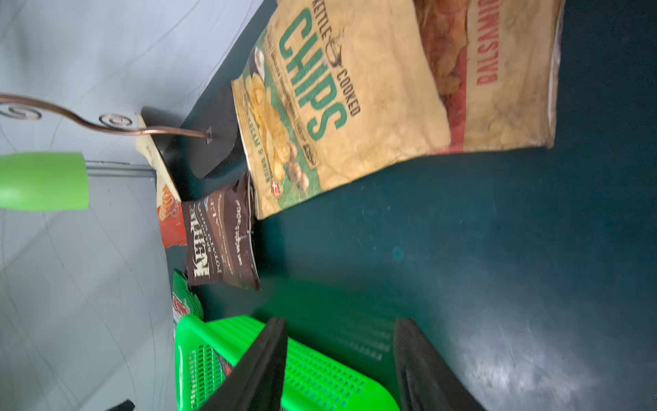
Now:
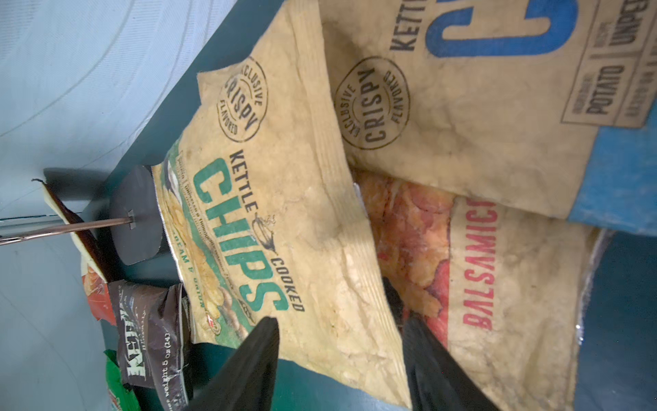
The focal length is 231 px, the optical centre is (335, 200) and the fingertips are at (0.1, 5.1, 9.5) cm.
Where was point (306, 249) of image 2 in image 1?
[366, 44]
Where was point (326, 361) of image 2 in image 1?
[375, 144]
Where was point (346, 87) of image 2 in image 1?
out of view
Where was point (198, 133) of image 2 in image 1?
[286, 3]
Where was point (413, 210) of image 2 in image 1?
[440, 18]
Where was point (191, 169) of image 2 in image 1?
[278, 35]
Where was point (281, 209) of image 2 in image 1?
[350, 19]
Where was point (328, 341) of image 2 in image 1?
[378, 122]
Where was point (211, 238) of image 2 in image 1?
[288, 91]
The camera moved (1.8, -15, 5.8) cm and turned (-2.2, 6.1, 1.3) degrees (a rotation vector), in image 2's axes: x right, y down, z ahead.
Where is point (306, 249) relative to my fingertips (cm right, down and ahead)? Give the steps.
Same point in image 1: (366, 44)
Lens distortion: small, but non-square pixels can throw off triangulation
Depth by eye ≈ 13.1 cm
Right of the camera ≈ -1.7 cm
Down from the camera ≈ 2.6 cm
From the fingertips = (right, down, depth) - fingertips = (-1.7, 2.6, 13.1) - (0.1, 5.1, 9.5) = (-1.8, -2.5, 3.6) cm
Between the fingers? no
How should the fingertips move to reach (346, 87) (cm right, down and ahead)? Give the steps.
Same point in image 1: out of view, so can't triangulate
Depth by eye ≈ 13.4 cm
Right of the camera ≈ 0.6 cm
Down from the camera ≈ -6.1 cm
From the fingertips = (right, down, depth) - fingertips = (0.6, -6.1, 13.4) - (0.1, 5.1, 9.5) = (0.5, -11.2, 3.9) cm
Between the fingers? no
